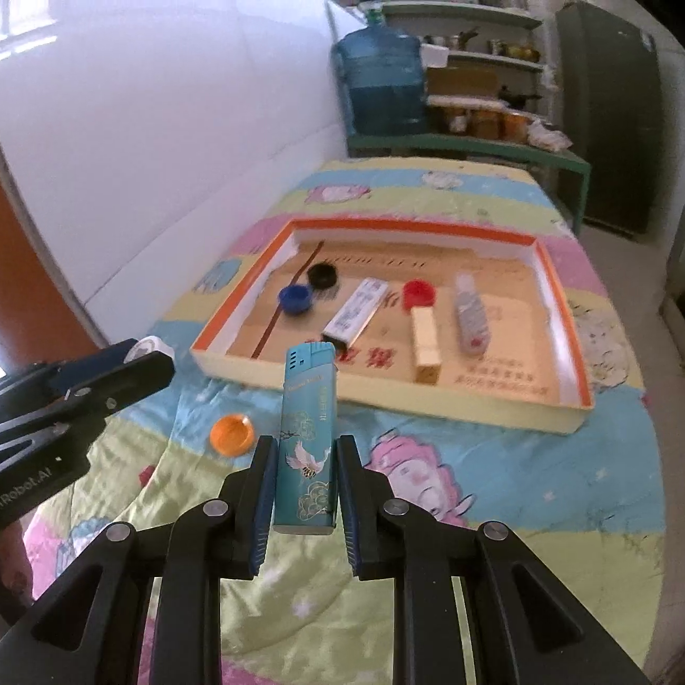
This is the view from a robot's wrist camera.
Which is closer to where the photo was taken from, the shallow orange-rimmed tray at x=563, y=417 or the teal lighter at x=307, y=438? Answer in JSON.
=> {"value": "teal lighter"}
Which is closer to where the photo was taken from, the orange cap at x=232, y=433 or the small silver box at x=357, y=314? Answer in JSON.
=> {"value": "orange cap"}
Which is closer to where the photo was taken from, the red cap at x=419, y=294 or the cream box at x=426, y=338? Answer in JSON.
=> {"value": "cream box"}
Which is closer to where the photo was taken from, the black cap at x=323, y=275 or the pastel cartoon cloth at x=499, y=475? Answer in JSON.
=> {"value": "pastel cartoon cloth"}
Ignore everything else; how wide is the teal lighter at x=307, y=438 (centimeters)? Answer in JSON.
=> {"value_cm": 2.2}
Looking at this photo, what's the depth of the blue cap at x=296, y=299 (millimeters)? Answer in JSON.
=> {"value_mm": 302}
